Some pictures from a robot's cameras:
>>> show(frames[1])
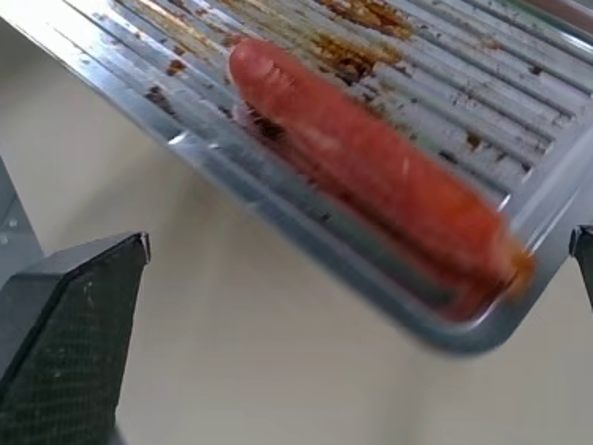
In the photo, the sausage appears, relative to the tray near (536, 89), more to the left.
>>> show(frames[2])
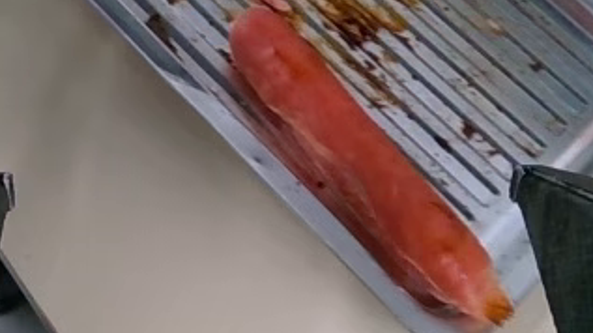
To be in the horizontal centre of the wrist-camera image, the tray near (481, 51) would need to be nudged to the left.
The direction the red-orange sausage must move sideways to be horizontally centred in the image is left.
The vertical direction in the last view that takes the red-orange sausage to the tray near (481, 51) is up.
